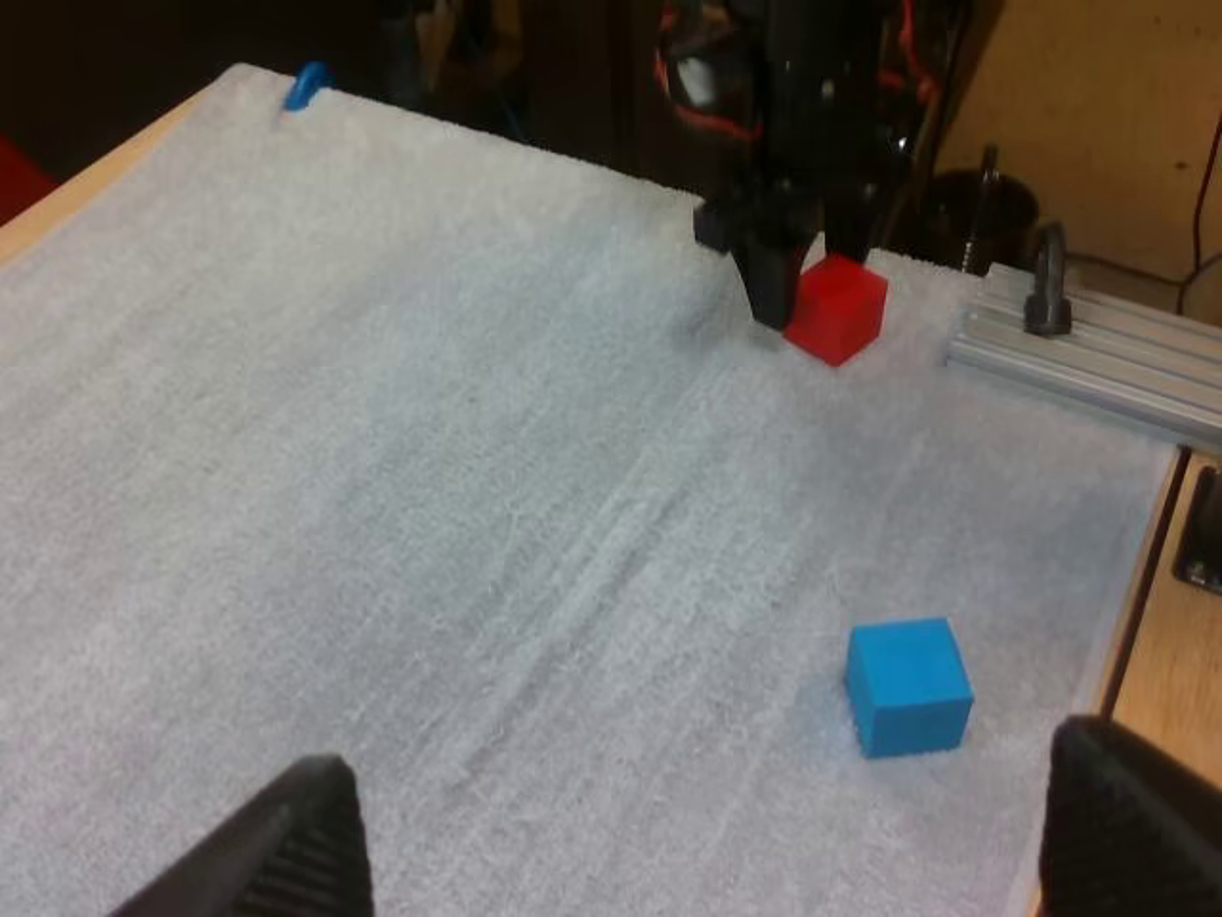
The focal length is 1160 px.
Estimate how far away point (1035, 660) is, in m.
0.47
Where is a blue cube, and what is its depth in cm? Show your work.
Location: (909, 688)
Edges: (901, 622), (916, 753)
Span in the image = sqrt((916 - 901)^2 + (753 - 622)^2) = 132 px
True span ≈ 5.0 cm
Depth = focal length * true span / span in the image = 1160 * 5.0 / 132 = 43.9 cm
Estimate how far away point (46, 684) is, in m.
0.46
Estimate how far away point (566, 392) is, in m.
0.55
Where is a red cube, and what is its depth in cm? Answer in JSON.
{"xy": [839, 312], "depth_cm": 55.1}
